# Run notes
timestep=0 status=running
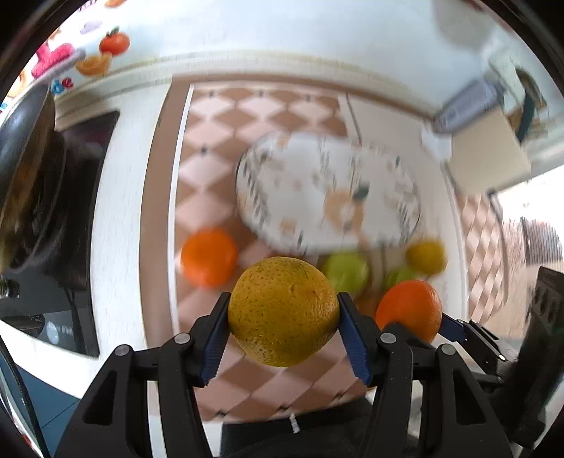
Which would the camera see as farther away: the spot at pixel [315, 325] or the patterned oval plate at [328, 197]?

patterned oval plate at [328, 197]

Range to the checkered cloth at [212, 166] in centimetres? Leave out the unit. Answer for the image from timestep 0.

26.8

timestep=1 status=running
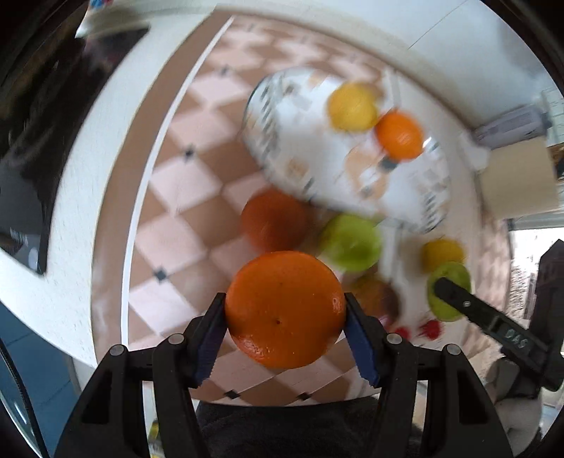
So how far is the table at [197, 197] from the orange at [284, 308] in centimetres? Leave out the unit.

15.0

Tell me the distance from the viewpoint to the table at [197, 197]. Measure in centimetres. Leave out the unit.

19.4

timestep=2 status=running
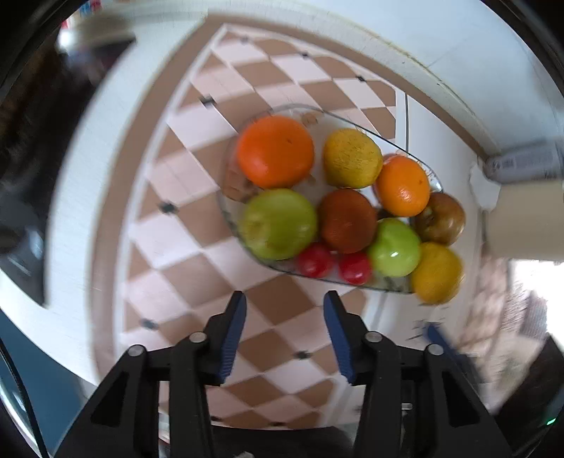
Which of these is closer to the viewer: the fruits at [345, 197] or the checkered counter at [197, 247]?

fruits

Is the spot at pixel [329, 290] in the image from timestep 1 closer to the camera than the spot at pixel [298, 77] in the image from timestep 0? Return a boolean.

True

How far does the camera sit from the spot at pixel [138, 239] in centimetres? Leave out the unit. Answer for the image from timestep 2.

17.7

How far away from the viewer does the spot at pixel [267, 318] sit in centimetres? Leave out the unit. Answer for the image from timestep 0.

9.1

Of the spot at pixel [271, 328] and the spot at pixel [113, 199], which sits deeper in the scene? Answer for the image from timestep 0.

spot at pixel [113, 199]

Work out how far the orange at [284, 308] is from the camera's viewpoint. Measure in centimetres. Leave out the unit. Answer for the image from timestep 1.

9.0

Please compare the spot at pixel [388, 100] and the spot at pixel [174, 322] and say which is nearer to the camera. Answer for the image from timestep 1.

spot at pixel [174, 322]

